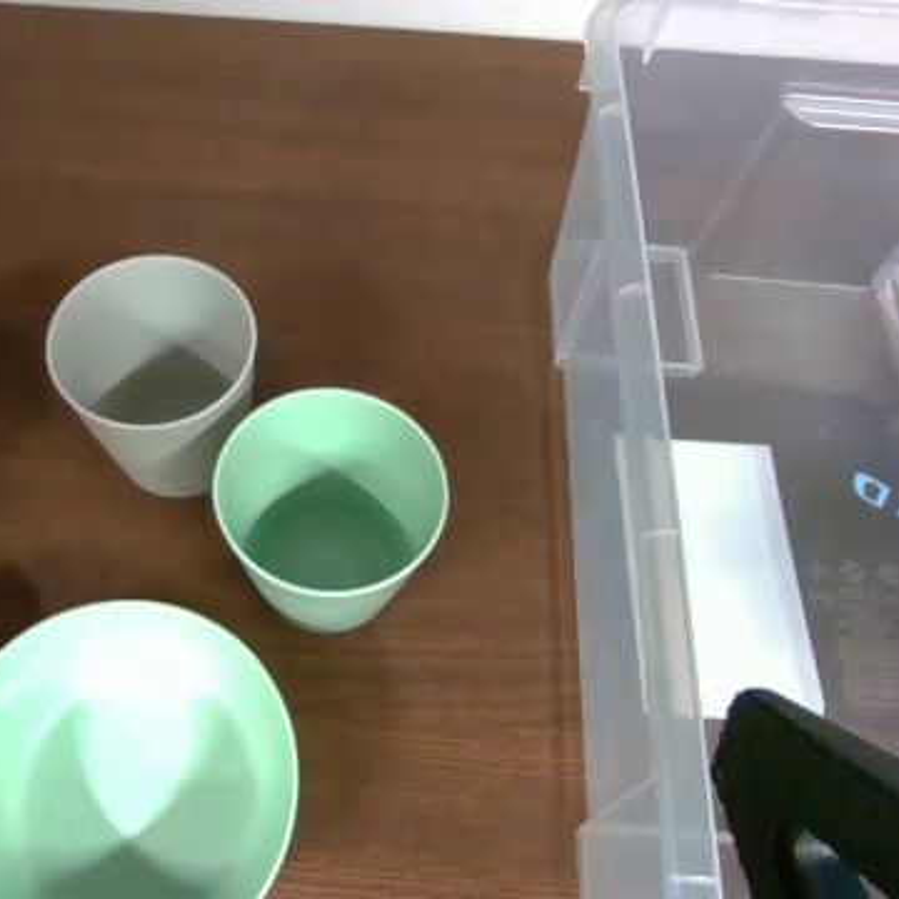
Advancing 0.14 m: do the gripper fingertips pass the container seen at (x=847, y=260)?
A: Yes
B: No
B

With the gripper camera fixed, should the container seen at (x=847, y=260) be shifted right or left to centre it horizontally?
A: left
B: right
A

